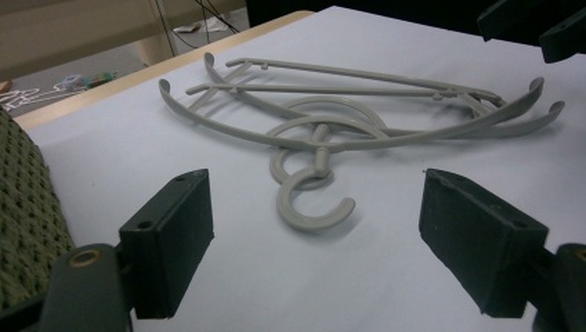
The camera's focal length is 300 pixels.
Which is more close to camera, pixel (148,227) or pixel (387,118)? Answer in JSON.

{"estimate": "pixel (148,227)"}

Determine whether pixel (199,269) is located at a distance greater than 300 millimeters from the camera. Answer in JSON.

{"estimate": false}

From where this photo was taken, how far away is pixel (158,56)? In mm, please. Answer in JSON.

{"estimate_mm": 1773}

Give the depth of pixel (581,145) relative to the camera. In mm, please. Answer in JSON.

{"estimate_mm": 288}

